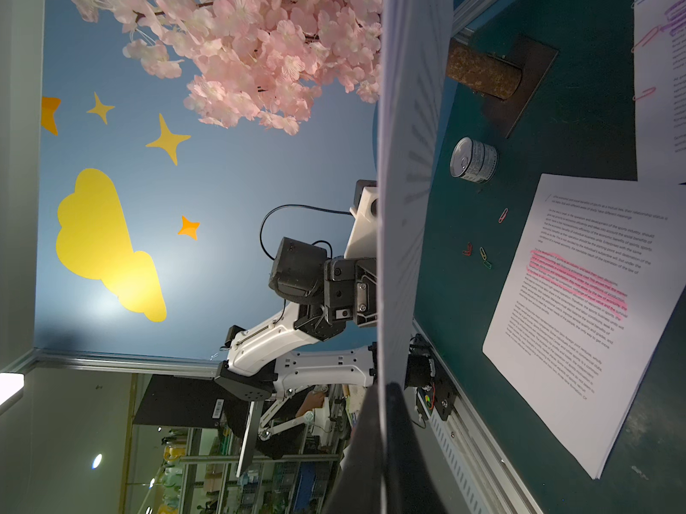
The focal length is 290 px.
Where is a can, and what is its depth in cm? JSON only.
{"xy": [472, 157], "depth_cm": 55.6}
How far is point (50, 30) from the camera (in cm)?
61.9
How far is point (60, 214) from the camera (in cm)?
69.9
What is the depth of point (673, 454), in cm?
25.8
